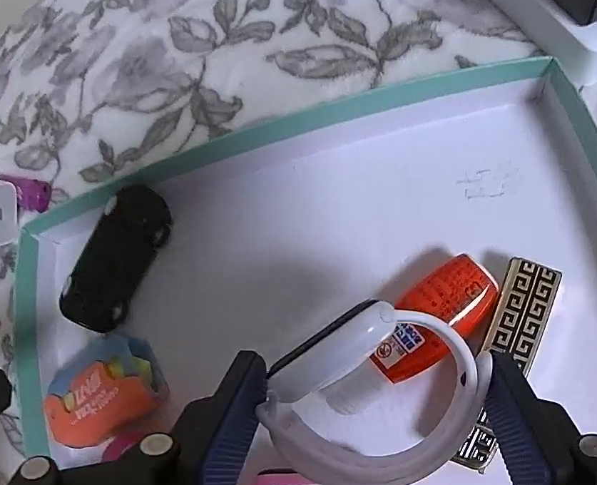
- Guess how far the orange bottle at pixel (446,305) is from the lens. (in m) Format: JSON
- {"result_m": 0.146}
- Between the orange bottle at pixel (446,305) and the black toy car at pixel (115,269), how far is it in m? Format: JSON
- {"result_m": 0.152}
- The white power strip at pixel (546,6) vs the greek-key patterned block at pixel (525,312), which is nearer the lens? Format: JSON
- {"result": "greek-key patterned block"}
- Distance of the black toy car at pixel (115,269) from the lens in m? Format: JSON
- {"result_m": 0.201}
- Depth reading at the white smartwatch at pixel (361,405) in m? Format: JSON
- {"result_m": 0.164}
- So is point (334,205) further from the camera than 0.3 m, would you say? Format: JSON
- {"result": false}
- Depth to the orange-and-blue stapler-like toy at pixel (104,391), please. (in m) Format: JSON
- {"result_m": 0.179}
